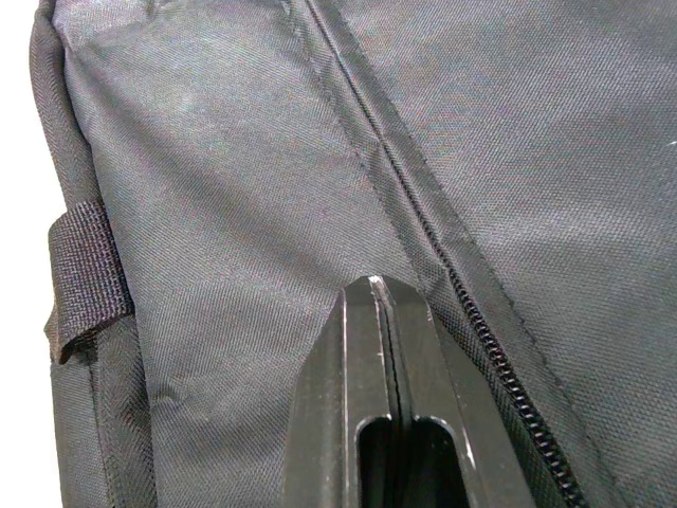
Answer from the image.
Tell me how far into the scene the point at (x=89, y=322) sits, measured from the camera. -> 4.3 inches
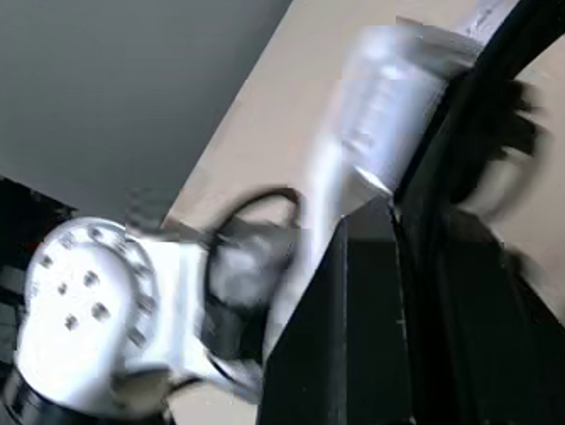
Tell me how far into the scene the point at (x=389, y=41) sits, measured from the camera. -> 5.3 inches
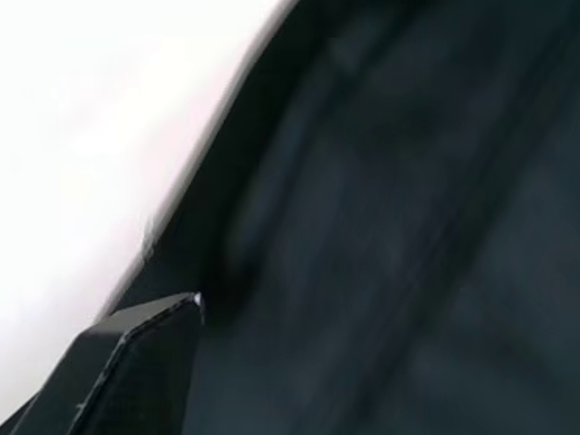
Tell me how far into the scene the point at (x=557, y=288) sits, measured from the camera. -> 5.9 inches
